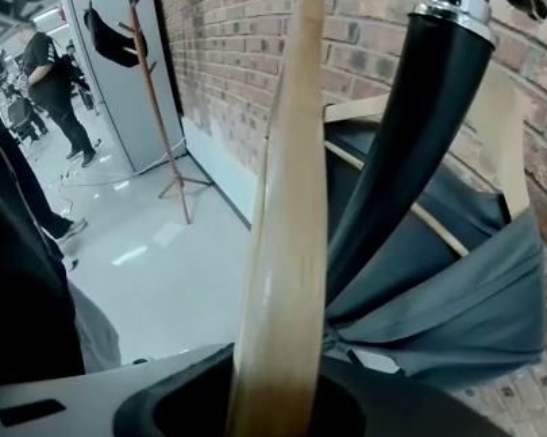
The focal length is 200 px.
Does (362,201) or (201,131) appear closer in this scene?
(362,201)

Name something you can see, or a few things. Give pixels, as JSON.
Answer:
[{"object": "grey garment", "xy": [466, 278]}, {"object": "hanger", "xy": [284, 238]}]

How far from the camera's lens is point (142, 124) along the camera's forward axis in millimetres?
1307

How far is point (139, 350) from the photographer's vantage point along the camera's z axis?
2.343ft

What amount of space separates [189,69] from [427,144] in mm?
1403

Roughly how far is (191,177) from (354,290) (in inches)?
59.33

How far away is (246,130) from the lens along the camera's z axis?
0.862m

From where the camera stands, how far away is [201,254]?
42.51 inches

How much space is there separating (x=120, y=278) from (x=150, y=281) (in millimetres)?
200

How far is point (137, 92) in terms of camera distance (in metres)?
1.152

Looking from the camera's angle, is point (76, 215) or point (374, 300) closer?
point (374, 300)

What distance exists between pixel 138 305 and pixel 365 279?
1.061 metres

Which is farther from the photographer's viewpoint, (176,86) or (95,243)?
(176,86)

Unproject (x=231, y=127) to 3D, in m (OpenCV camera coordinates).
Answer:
(-0.197, -0.452, 0.960)

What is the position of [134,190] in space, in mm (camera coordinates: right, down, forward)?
(-1083, -243, 1398)

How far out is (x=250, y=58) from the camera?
0.623m

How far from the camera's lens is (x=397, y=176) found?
0.135m

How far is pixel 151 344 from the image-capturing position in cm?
74.0
